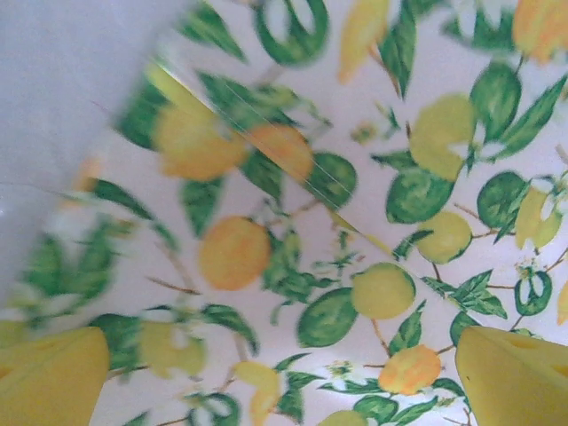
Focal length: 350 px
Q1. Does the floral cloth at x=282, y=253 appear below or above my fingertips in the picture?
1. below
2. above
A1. 2

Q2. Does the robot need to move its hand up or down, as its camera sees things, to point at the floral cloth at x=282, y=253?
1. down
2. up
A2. 2

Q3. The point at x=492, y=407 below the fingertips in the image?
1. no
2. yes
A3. 2

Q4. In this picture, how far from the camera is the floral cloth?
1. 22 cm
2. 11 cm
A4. 2

